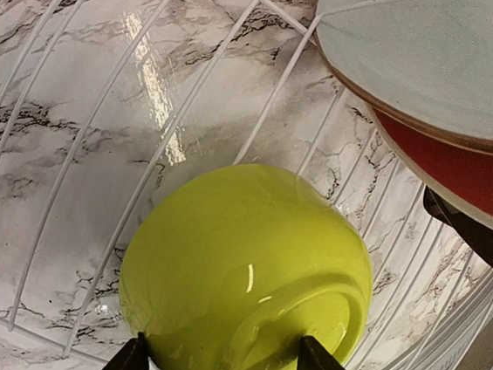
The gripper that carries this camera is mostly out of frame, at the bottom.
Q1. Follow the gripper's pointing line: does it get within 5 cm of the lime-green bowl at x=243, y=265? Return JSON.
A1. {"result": true}

